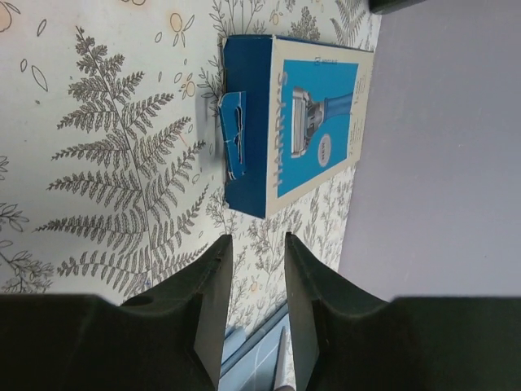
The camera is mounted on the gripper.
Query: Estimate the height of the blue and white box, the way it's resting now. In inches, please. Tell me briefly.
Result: I'd say 1.4 inches.
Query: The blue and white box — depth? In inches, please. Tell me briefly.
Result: The camera is 8.5 inches from the blue and white box.
